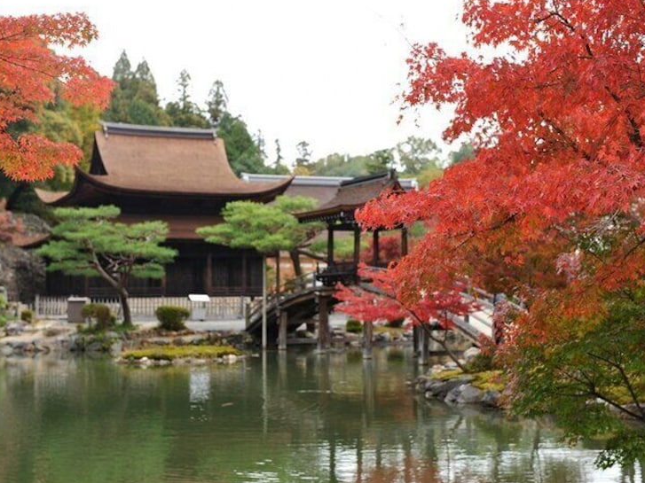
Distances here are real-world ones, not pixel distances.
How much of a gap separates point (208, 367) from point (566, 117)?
57.4 ft

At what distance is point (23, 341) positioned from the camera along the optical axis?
26.7 m

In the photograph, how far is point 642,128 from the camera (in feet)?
16.6

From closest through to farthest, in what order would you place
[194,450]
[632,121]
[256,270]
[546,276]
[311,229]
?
[632,121] < [194,450] < [546,276] < [311,229] < [256,270]

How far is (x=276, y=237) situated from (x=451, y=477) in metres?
17.1

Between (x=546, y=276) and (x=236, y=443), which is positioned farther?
(x=546, y=276)

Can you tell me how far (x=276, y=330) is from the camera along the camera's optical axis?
2895 cm

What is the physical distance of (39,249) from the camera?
28.5 metres

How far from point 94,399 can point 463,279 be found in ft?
27.1

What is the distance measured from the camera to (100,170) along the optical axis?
35467mm

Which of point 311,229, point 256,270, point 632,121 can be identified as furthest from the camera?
point 256,270

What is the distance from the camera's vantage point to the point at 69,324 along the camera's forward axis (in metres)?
28.5

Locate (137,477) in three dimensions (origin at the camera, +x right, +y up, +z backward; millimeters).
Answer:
(-2168, -2772, -9640)

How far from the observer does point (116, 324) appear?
2778cm

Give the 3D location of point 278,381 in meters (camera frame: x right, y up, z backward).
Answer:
(-1.04, -3.30, -19.30)

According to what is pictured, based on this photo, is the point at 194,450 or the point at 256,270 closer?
the point at 194,450

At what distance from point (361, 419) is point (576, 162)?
895 centimetres

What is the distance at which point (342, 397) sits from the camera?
654 inches

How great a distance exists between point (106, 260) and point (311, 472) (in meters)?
22.6

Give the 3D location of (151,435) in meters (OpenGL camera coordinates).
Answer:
(-2.60, -2.95, -12.46)

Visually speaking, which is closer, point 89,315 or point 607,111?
point 607,111

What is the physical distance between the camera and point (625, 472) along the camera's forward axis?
9778mm

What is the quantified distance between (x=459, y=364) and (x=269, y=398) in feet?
12.9
